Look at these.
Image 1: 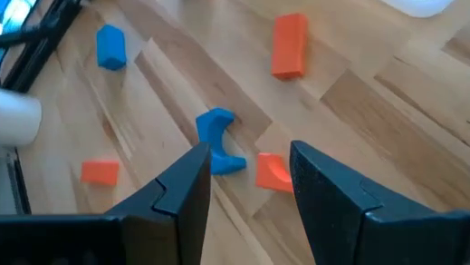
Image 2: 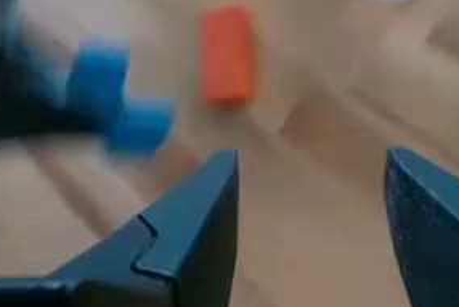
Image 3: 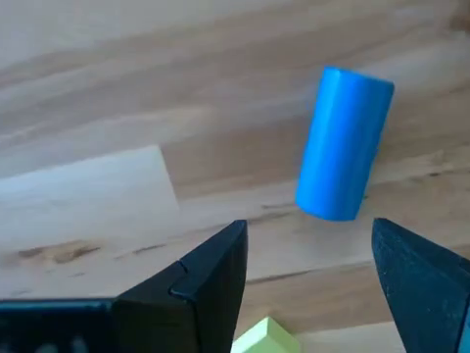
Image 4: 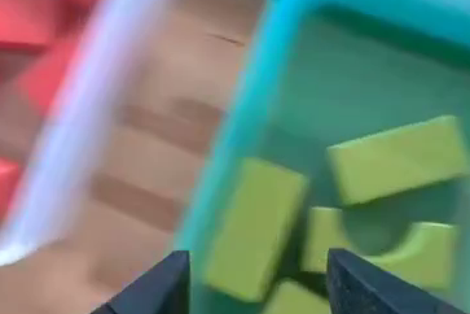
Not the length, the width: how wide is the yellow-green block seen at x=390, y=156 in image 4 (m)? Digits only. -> 0.029
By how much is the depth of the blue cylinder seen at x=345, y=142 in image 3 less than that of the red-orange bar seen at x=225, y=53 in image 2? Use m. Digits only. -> 0.203
